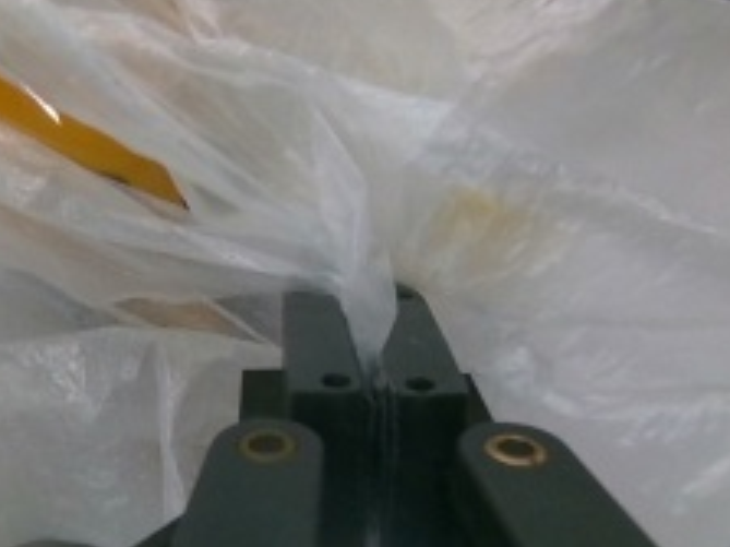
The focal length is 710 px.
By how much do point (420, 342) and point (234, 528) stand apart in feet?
0.143

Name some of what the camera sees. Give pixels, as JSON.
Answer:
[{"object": "bag", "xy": [610, 227]}]

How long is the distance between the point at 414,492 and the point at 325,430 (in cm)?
1.2

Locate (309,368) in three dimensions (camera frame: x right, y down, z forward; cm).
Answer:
(-0.7, 1.2, 8.8)

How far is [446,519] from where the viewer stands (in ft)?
0.265

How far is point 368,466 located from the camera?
0.084m

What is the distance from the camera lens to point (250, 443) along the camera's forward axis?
0.071 metres

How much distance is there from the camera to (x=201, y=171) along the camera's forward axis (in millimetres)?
157

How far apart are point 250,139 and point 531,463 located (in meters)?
0.111

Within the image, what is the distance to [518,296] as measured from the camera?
6.62 inches

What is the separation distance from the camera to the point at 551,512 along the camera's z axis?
6.3 centimetres

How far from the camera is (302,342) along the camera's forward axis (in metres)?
0.095

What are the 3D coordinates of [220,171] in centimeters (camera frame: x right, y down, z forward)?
(-3.2, -2.3, 15.7)

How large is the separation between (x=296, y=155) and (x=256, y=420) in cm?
9.4

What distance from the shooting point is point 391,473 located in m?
0.082
